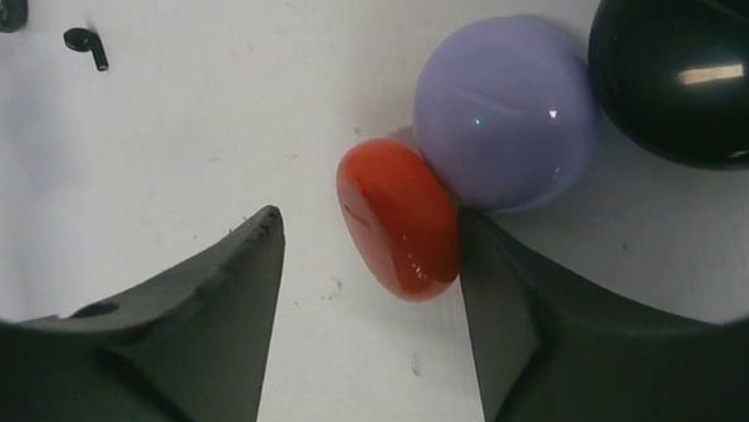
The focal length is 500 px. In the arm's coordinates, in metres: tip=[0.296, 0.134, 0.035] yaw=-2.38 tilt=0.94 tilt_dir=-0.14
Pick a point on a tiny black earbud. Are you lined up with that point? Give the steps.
Tiny black earbud: at (82, 40)
Spot straight below the gripper: (371, 217)
Gap right in the picture ≈ -0.238 m
Gap up in the picture ≈ 0.059 m
Picture right, in the arm's axes = (cos(yaw), sin(yaw)) = (cos(-2.38), sin(-2.38)) = (-0.724, -0.690)
Picture up, in the arm's axes = (-sin(yaw), cos(yaw)) = (0.690, -0.724)
Move = gap right * picture right + gap up * picture up = -0.238 * (-0.724, -0.690) + 0.059 * (0.690, -0.724) = (0.213, 0.122) m
Target = tip + move = (0.296, 0.134) + (0.213, 0.122) = (0.509, 0.256) m
Length of the move = sqrt(0.213^2 + 0.122^2) = 0.245 m
Lined up (within 0.02 m)? 0.245 >= 0.02, so no
